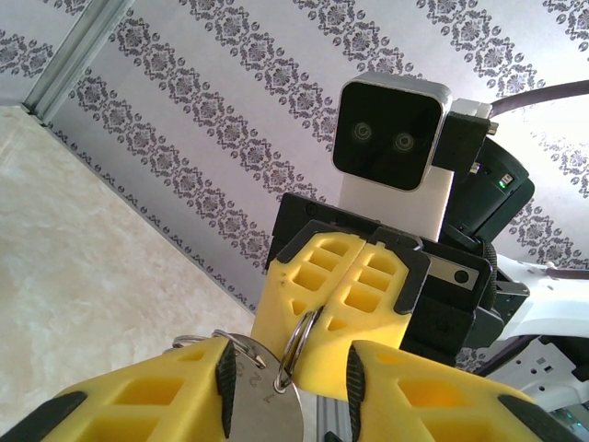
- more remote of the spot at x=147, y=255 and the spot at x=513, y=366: The spot at x=147, y=255
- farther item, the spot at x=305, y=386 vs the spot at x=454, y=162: The spot at x=454, y=162
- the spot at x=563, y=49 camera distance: 59 cm
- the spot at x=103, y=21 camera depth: 63 cm
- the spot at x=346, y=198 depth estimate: 18 cm
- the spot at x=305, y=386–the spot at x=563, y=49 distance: 74 cm
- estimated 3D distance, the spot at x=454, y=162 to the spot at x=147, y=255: 51 cm
